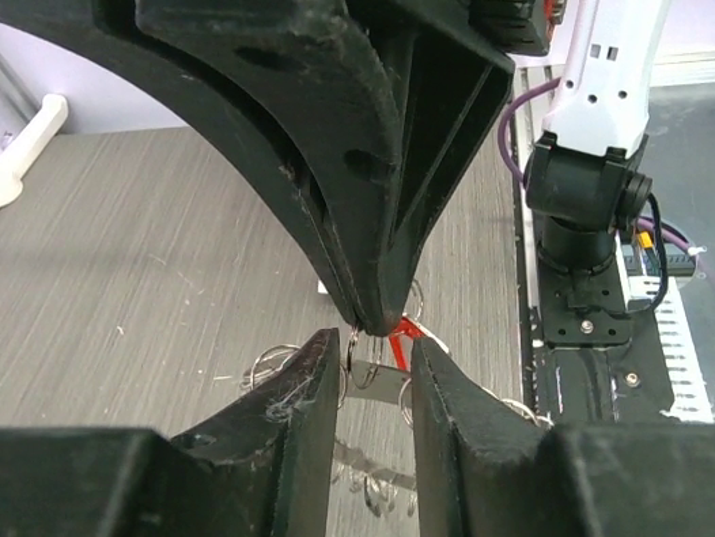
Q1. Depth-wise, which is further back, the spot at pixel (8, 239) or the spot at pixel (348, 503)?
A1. The spot at pixel (8, 239)

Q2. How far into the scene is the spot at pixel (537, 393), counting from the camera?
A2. 42.2 cm

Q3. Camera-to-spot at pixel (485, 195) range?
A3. 56.6 cm

